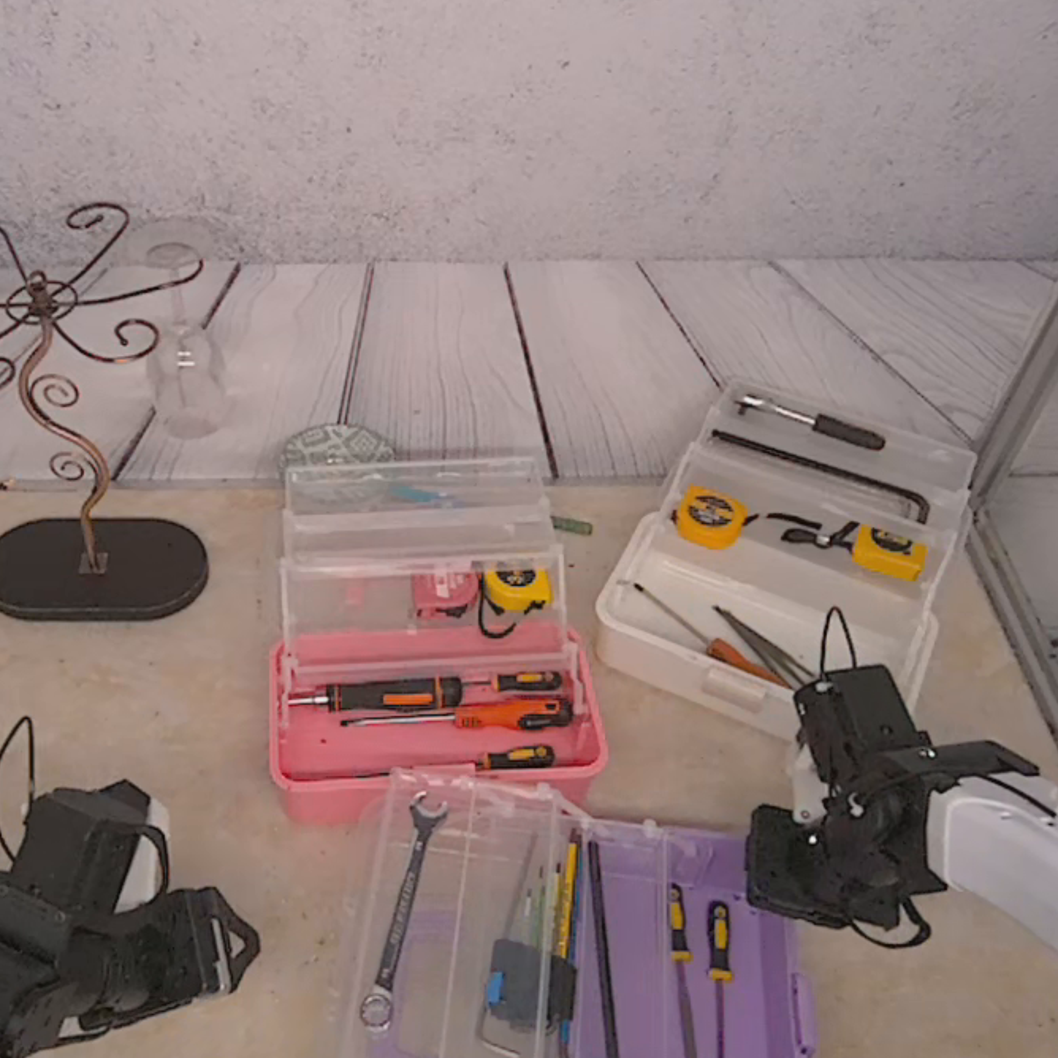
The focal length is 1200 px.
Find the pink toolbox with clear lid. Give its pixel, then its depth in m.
(423, 626), 1.029 m
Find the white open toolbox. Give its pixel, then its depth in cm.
(800, 540), 109.2 cm
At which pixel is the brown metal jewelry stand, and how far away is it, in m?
(81, 569), 1.144 m
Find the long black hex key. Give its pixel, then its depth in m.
(920, 504), 1.062 m
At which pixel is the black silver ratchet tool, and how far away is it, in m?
(751, 398), 1.139 m
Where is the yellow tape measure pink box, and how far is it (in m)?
(534, 589), 1.028 m
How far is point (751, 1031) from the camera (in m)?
0.866
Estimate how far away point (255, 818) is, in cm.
99.6
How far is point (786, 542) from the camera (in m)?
1.089
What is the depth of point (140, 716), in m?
1.063
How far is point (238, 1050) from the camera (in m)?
0.872
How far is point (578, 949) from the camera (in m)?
0.833
